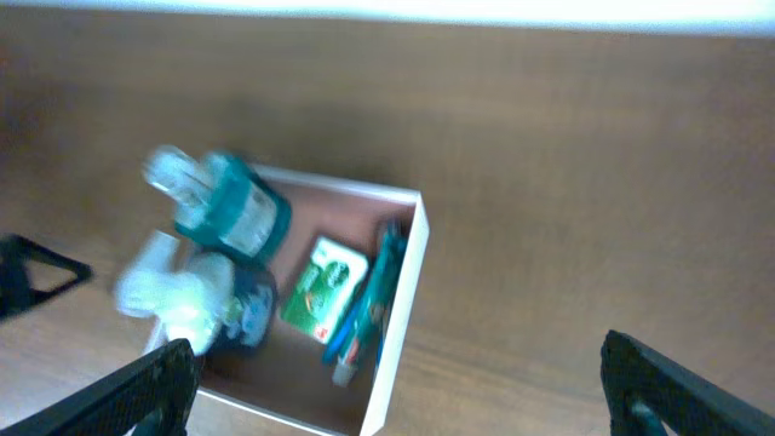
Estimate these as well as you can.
If you stretched a string from the green Dettol soap pack seen at <316, 307> straight to the teal bottle seen at <233, 212>, how long would it be (inches)?
Answer:
4.5
How wide is the teal bottle, so I know how far to open the claw (inches)?
Answer:
3.0
How far is the green Dettol soap pack from me, looking through this camera (inches)?
Answer:
14.6
The green Dettol soap pack: how wide (inches)?
Answer:
2.1
